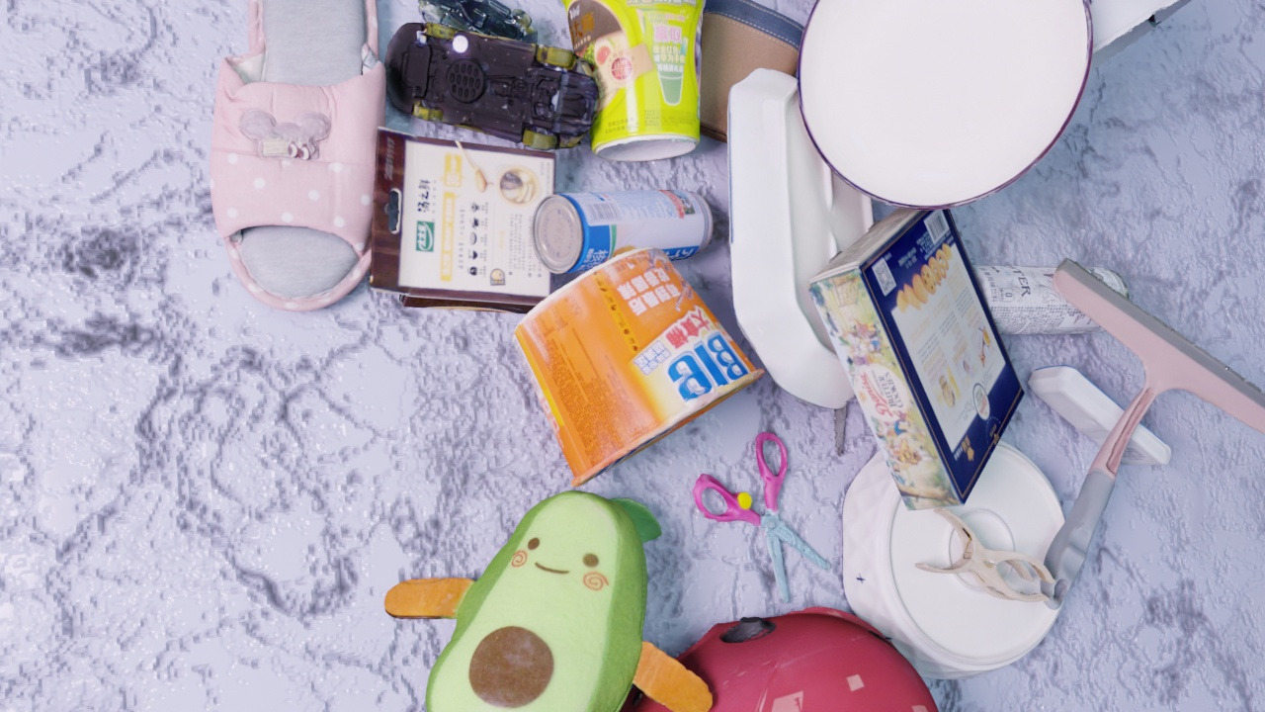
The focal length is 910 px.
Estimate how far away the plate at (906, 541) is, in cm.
72.3
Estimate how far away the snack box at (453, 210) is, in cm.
63.5
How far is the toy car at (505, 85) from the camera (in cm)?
63.9
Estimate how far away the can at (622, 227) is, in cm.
64.6
